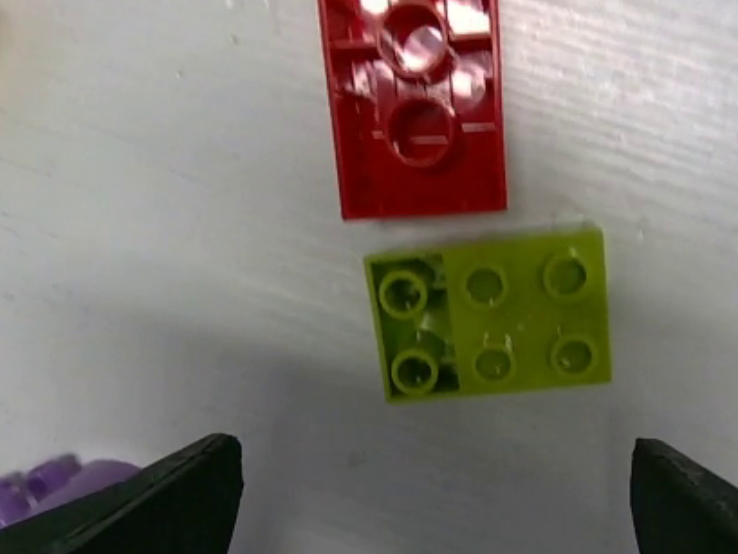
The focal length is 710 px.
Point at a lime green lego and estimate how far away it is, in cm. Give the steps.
Pixel: (493, 316)
Opposite edges: (376, 328), (607, 305)
Apparent size = √((607 - 376)² + (328 - 305)²) = 232 px
True size ≈ 4.9 cm
Depth = focal length · true size / apparent size = 710 · 4.9 / 232 = 15.0 cm
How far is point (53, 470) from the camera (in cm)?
17.9
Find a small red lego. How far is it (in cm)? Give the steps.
Pixel: (408, 13)
Opposite edges: (327, 76), (498, 67)
Apparent size = √((498 - 327)² + (76 - 67)²) = 171 px
True size ≈ 3.1 cm
Depth = focal length · true size / apparent size = 710 · 3.1 / 171 = 12.9 cm
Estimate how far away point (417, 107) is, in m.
0.129
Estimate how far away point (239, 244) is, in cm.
16.1
